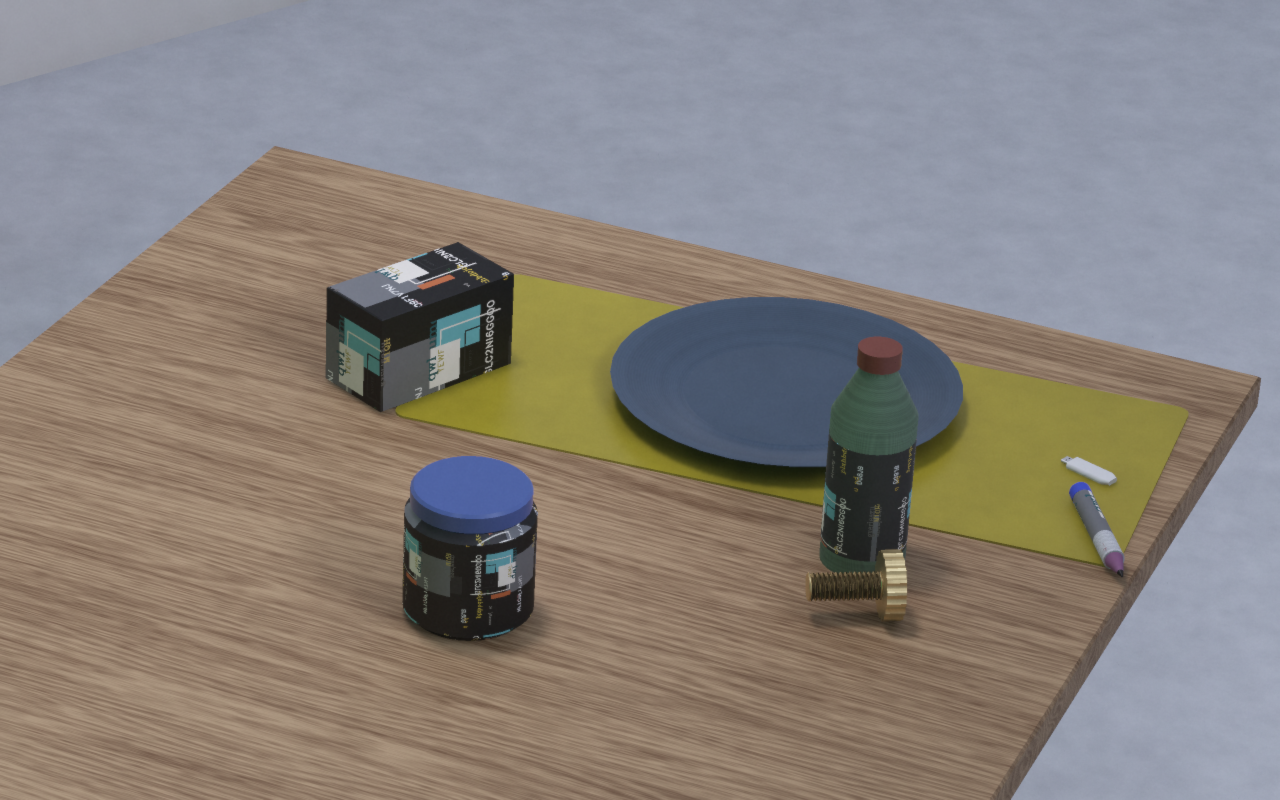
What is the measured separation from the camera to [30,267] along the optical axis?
495.4 cm

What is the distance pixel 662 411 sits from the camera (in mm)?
2922

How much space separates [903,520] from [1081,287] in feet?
7.659

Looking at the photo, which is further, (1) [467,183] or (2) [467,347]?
(1) [467,183]

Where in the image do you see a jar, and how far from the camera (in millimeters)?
[469,548], 2624 millimeters

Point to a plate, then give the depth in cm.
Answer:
(768, 376), 299.3 cm

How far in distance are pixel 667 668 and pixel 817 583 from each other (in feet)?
0.404

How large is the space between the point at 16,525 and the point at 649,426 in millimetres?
457

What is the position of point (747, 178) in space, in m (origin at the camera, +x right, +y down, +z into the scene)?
(0.141, -0.290, 5.271)

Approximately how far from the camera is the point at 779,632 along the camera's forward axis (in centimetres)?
269.3

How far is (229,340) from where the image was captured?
3.015 metres

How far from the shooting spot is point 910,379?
9.799ft

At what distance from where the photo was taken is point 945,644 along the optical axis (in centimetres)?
268.9

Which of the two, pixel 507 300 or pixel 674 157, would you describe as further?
pixel 674 157

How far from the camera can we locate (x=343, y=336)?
2932 mm

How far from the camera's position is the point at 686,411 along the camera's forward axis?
9.633 feet

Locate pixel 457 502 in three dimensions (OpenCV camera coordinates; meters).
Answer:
(-0.119, 0.067, 2.631)

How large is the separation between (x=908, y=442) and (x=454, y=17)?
10.017 feet

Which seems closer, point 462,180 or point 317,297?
point 317,297
